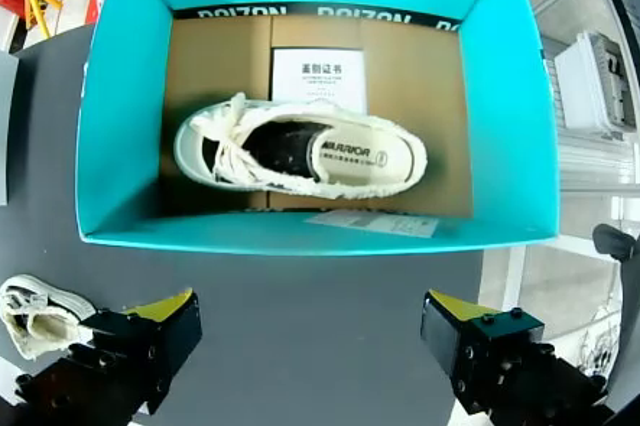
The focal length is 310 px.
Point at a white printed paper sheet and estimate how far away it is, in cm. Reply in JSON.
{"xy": [318, 77], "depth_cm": 34.7}
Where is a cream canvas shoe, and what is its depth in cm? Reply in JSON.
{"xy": [228, 143], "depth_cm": 26.1}
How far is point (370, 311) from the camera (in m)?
0.35
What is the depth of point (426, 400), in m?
0.35
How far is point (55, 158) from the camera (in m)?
0.34
